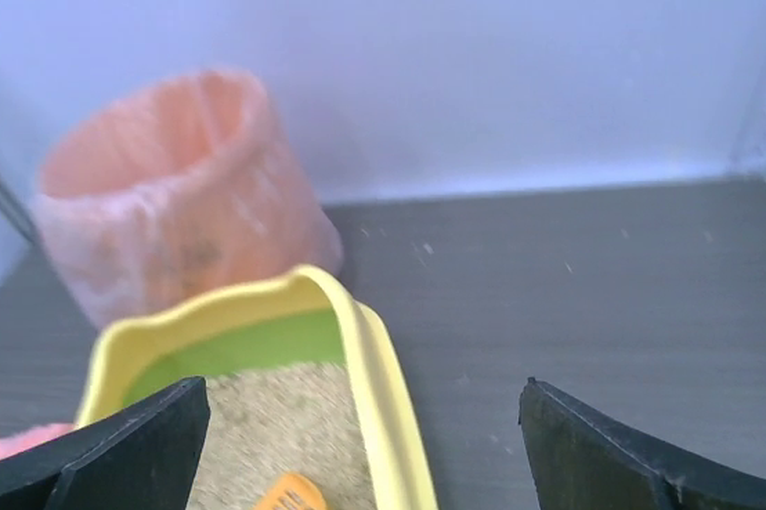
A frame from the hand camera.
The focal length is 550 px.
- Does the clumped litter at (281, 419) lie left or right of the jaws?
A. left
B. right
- A
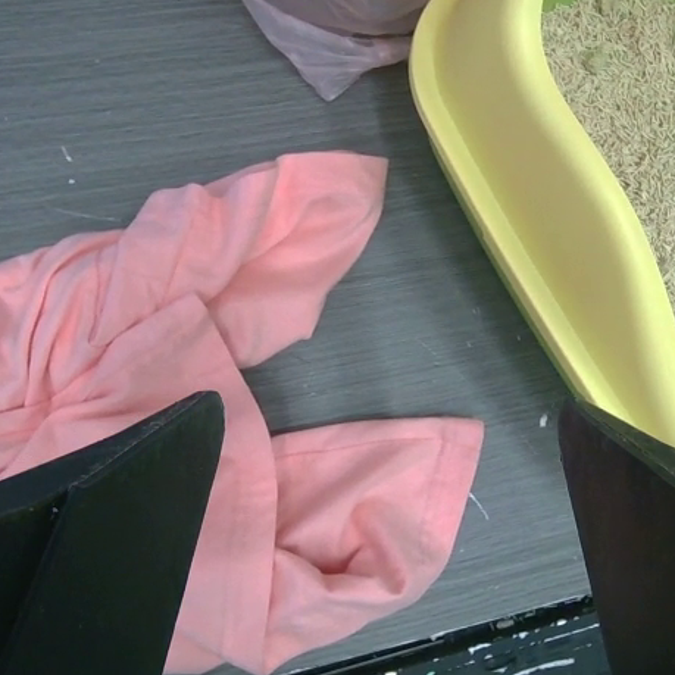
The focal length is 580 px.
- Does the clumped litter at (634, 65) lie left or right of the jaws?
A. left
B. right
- B
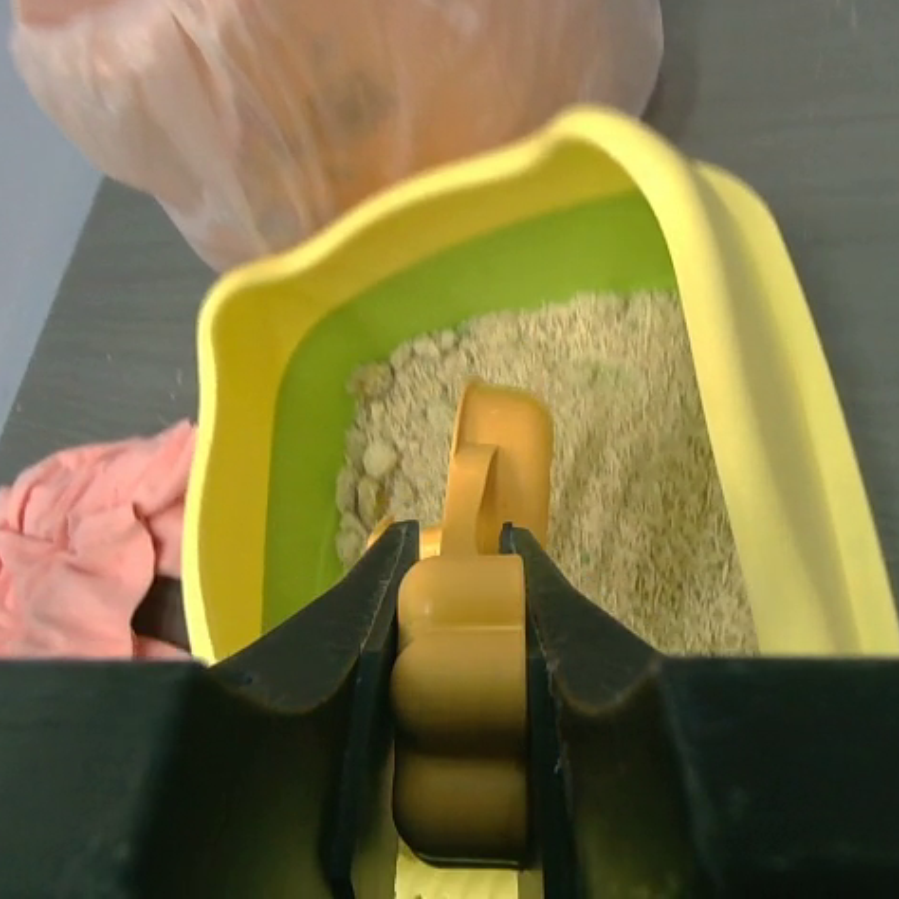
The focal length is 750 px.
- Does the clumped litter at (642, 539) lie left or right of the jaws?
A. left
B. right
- B
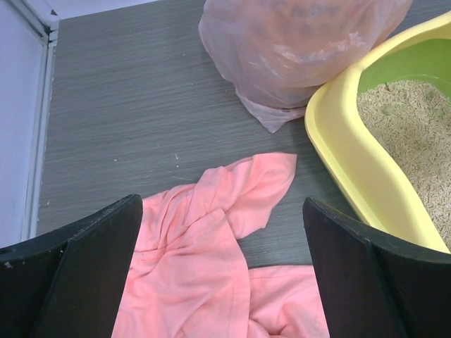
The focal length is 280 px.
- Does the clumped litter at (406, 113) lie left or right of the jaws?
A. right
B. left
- A
